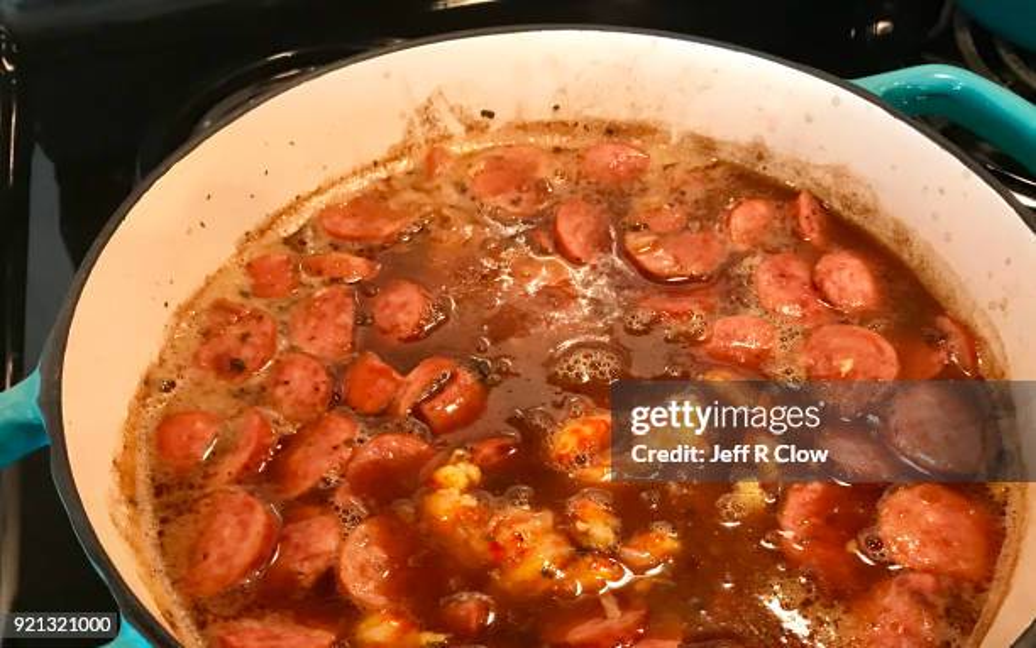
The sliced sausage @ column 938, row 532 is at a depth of 49.2 cm.
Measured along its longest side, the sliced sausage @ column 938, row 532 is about 3.6 cm.
